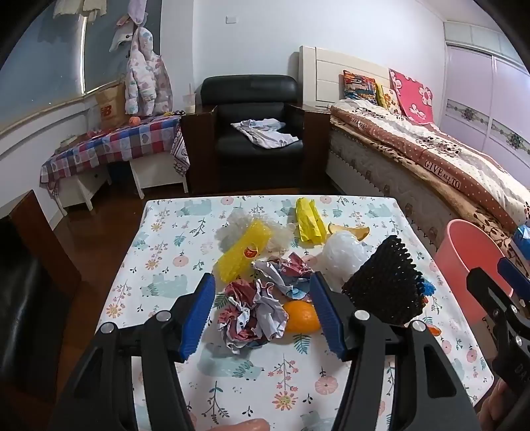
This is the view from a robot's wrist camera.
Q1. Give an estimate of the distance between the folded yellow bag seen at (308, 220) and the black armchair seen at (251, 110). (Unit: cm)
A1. 142.5

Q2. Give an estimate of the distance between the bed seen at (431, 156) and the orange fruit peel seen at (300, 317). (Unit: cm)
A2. 82.0

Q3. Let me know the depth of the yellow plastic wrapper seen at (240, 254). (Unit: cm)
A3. 23.3

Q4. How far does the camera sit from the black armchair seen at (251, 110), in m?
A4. 1.415

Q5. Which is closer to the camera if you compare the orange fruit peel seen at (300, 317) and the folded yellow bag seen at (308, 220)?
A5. orange fruit peel

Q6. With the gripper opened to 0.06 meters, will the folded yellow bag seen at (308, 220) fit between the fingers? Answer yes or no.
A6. yes

